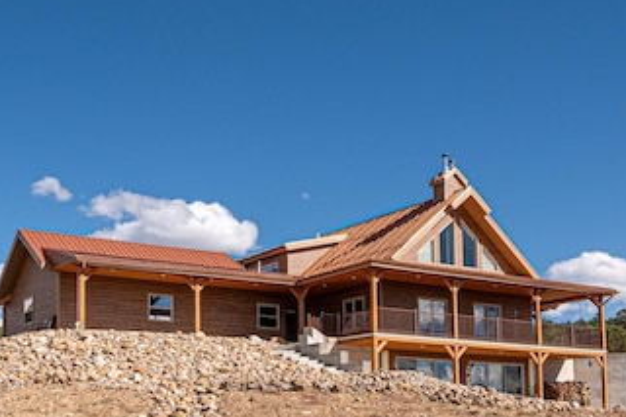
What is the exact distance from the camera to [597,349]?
37.1 metres

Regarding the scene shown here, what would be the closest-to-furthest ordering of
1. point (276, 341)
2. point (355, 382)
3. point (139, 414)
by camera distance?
1. point (139, 414)
2. point (355, 382)
3. point (276, 341)

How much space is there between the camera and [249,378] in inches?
933

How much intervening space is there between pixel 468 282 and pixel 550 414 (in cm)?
1168

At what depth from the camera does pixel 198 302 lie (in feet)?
101

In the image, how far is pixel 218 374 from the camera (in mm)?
24263

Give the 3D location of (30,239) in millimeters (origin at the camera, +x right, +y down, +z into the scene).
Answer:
(-9827, 1097, 33819)

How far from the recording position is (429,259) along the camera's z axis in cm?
3540

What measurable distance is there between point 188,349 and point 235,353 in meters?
1.34

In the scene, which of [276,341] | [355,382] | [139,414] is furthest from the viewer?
[276,341]

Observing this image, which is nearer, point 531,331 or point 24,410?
point 24,410

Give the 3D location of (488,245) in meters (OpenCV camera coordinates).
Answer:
(6.29, 1.37, 37.02)

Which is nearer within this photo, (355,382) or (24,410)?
(24,410)

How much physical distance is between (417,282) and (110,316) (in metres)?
10.9

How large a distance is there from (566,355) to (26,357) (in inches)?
821

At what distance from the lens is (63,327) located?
30.8 m

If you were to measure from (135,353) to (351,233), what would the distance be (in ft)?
49.7

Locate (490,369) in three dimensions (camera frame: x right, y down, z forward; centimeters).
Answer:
(650, 596, 3774)

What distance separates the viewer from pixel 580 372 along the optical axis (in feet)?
135

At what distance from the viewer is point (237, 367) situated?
2530 cm

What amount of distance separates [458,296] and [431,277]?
3.30 meters

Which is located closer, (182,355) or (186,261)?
(182,355)

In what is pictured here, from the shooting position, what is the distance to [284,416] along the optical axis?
20.1m
